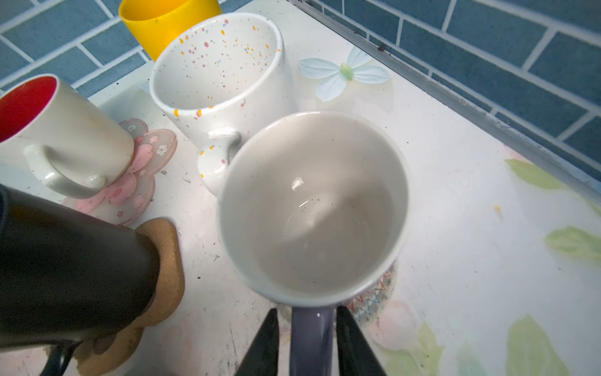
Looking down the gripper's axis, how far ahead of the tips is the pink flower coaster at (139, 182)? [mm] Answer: 154 mm
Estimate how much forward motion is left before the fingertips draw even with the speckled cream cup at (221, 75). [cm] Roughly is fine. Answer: 14 cm
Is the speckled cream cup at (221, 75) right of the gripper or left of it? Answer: left
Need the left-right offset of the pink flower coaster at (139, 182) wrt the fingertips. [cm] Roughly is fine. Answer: 19 cm left
